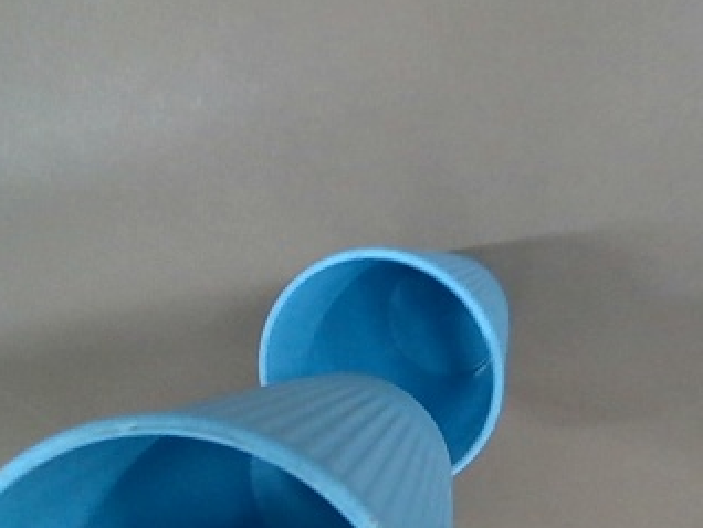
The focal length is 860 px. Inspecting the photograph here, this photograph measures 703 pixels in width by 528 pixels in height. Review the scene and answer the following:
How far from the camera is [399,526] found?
13.5 cm

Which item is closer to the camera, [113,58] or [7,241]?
[113,58]

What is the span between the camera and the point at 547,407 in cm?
37.7

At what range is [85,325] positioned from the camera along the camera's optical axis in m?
0.45

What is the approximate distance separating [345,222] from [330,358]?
0.274ft

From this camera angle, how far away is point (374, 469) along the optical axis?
14.6cm

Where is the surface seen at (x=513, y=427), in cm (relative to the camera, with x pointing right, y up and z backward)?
(7.4, -7.5, -38.3)

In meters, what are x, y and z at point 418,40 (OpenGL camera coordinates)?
(0.030, 0.097, -0.374)

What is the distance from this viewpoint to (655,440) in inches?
14.25

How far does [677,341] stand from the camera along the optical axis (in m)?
0.35

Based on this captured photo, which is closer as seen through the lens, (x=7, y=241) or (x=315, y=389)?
(x=315, y=389)

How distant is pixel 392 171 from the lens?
38.6 cm

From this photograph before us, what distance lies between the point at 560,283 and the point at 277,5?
17.7cm

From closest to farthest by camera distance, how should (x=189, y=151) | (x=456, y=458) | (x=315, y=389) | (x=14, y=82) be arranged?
(x=315, y=389), (x=456, y=458), (x=189, y=151), (x=14, y=82)

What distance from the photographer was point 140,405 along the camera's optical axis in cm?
44.7

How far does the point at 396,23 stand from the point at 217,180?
0.367 ft

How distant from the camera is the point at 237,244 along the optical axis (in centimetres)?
41.7

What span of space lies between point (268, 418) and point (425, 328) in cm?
22.6

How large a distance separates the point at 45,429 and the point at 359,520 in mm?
380

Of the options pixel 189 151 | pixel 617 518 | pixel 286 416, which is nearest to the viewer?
pixel 286 416

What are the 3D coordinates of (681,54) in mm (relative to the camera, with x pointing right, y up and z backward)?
(136, 87, -337)

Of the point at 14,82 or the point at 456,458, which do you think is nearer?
the point at 456,458

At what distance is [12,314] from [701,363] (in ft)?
1.12
